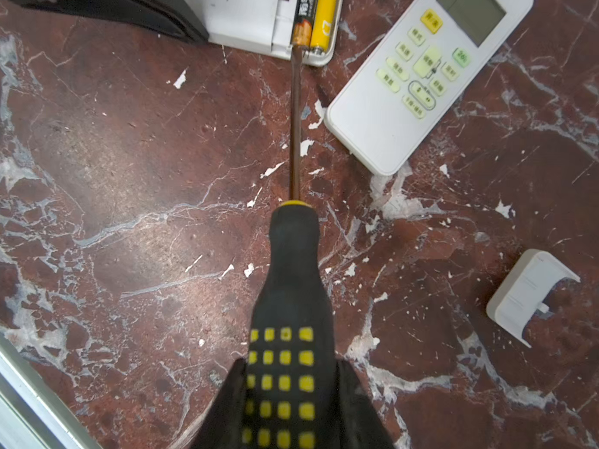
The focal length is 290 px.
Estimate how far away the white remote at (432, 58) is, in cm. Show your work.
True span ≈ 5.4 cm
Edge pixels: (393, 26), (467, 86)
Span in the image = √((467 − 393)² + (86 − 26)²) = 95 px
Depth = focal length × true span / span in the image = 290 × 5.4 / 95 = 16.5 cm
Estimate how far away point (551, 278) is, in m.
0.20
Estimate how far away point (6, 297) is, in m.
0.18
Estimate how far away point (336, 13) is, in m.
0.17
